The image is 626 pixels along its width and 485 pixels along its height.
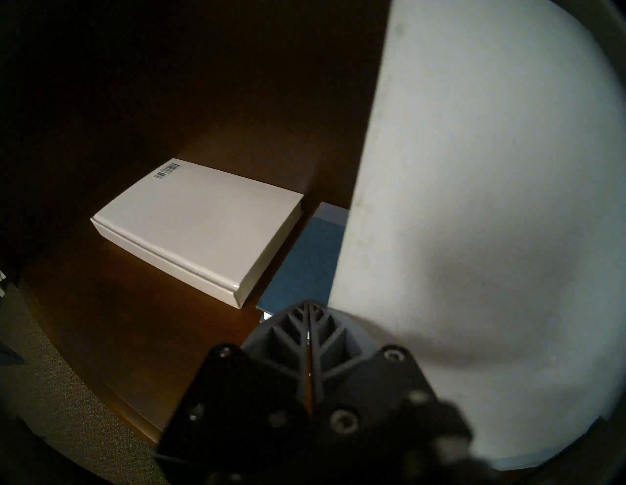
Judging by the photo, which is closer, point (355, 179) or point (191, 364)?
point (191, 364)

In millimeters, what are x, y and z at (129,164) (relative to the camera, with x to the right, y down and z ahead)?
(-321, -137, 385)

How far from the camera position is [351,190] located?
27.5 cm

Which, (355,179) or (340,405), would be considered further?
(355,179)

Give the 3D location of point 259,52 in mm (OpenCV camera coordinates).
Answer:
(-46, -178, 203)

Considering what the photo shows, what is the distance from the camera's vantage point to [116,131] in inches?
13.54

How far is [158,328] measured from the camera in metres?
0.217

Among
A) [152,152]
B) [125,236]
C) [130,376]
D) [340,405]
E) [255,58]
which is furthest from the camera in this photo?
[152,152]

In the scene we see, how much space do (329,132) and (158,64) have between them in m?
0.235

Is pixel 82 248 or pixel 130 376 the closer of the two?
pixel 130 376

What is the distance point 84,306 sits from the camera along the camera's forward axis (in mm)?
223

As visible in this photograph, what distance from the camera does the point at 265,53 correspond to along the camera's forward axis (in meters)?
0.203

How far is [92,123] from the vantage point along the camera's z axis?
11.92 inches

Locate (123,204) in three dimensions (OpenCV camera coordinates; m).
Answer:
(-0.241, -0.046, 0.283)

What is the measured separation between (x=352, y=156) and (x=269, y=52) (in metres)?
0.127

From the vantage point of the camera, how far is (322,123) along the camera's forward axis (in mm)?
232

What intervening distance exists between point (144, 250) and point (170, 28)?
0.250 metres

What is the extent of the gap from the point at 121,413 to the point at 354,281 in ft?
0.805

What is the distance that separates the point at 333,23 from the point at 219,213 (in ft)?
0.721

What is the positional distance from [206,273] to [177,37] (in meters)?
0.260

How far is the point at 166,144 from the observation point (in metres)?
0.347

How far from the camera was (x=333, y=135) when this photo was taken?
236 mm

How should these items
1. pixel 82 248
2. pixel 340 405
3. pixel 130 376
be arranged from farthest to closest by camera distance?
pixel 82 248 → pixel 130 376 → pixel 340 405
